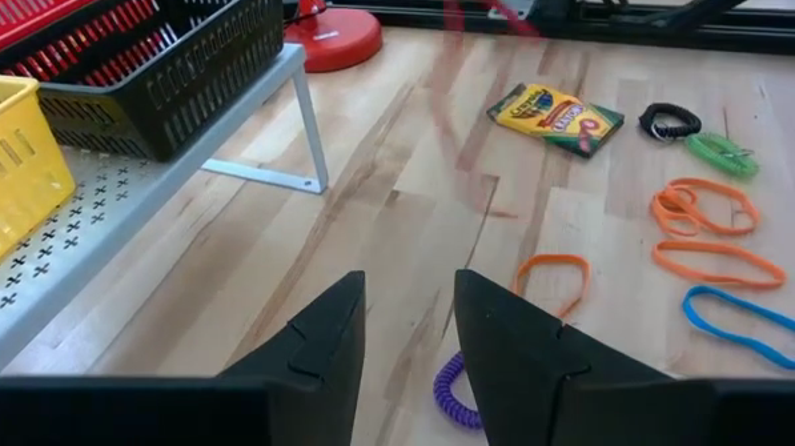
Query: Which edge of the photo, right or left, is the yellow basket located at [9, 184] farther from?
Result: Right
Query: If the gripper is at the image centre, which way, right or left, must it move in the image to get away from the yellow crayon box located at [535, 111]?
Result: Left
